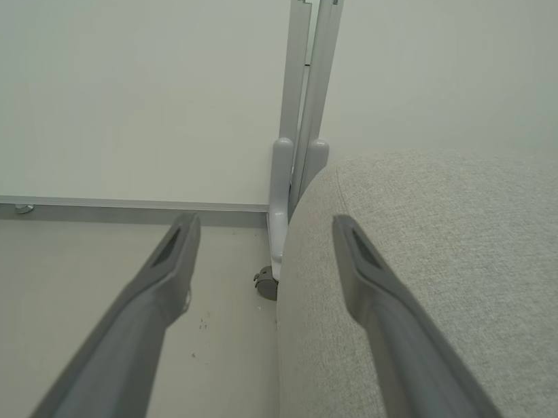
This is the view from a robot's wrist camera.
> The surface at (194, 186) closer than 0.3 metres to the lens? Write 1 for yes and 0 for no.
0
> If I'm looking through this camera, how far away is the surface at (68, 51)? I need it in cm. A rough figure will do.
Looks like 51 centimetres.
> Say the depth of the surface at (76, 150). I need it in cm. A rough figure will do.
The depth is 61 centimetres.
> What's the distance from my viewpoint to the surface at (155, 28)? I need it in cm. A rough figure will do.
About 51 centimetres from the camera.
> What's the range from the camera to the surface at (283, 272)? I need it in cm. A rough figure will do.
It's 42 centimetres away.
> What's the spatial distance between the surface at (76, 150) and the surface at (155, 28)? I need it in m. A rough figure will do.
Looks like 0.29 metres.
